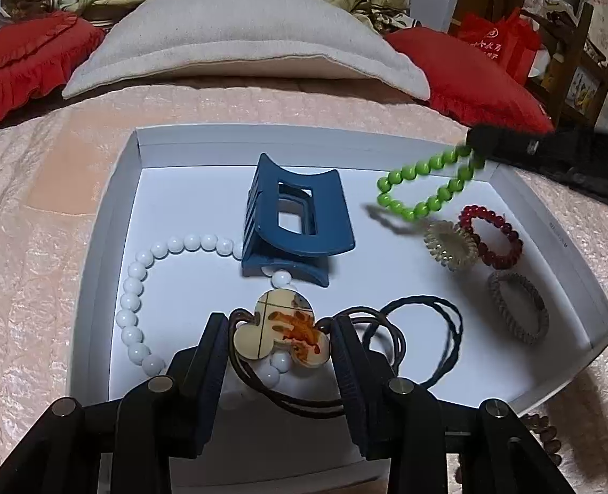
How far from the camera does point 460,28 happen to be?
1.013 m

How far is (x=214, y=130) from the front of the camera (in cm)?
20.9

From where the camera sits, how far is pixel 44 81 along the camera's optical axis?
23.1cm

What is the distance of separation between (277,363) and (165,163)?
0.525ft

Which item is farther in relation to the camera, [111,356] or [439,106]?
[439,106]

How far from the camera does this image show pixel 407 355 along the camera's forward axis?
154 mm

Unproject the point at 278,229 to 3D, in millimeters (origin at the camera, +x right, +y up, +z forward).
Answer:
(-12, 8, 151)

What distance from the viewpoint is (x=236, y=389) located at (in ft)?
0.417

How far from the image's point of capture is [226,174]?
0.221m

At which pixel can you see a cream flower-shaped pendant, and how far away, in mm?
[281,337], 120 mm

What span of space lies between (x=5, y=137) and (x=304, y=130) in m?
0.296

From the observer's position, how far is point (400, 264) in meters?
0.196

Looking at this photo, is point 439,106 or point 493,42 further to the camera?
point 493,42

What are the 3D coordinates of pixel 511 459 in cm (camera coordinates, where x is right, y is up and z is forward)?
(5.1, -5.0, 5.4)

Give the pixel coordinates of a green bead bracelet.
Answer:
[427,189]

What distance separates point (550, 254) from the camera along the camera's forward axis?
23.8 centimetres

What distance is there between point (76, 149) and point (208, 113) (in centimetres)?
12.7

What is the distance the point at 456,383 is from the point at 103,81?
387 millimetres
